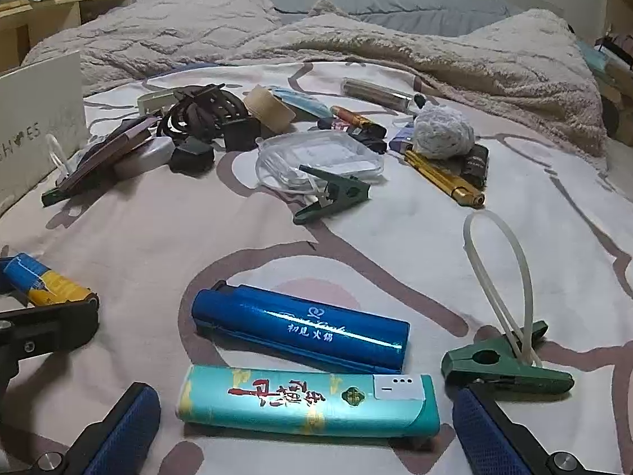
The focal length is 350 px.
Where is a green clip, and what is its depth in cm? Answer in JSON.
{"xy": [502, 367], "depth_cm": 10.1}
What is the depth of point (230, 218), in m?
0.18
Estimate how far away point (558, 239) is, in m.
0.17
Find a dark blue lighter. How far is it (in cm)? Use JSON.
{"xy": [300, 331], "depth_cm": 11.6}
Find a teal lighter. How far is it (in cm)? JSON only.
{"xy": [308, 402], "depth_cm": 9.5}
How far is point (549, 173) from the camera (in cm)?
25.1
